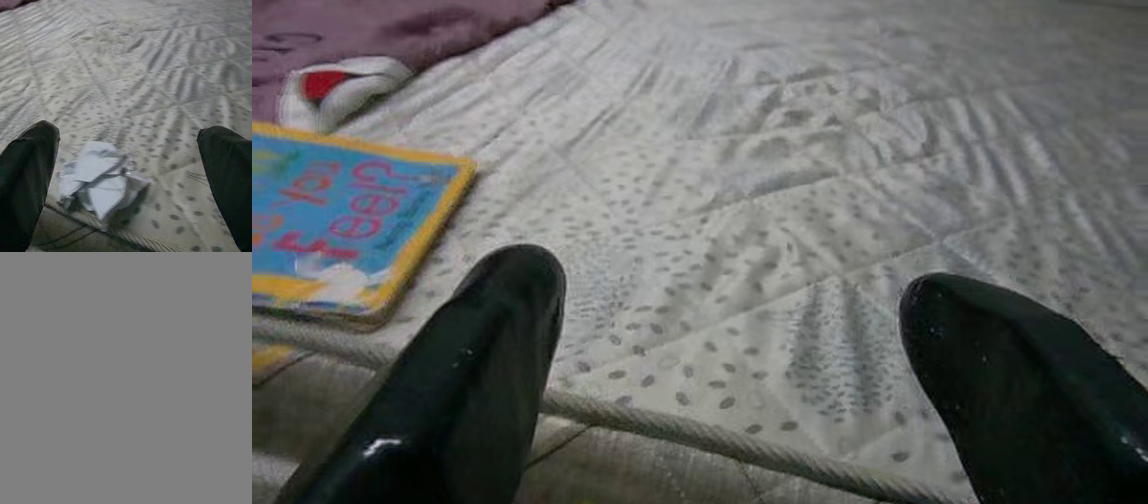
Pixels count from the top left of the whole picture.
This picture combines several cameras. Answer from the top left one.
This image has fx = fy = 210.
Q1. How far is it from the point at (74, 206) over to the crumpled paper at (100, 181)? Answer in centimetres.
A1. Roughly 4.2 cm.

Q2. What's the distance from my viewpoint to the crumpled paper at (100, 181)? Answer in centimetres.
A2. About 19.3 cm.

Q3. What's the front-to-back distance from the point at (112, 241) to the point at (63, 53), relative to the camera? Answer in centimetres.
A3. That's about 26.1 cm.

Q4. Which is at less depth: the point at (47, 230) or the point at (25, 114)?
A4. Closer: the point at (47, 230)

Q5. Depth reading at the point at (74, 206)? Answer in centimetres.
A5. The depth is 20.8 cm.

